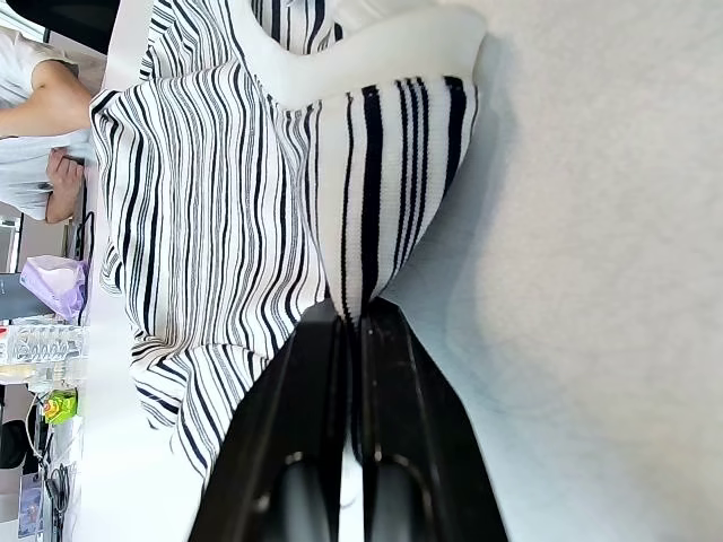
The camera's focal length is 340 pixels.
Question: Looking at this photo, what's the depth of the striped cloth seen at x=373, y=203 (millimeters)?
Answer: 78

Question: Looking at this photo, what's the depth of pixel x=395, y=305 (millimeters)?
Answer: 83

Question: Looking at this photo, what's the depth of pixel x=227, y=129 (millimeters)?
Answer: 174

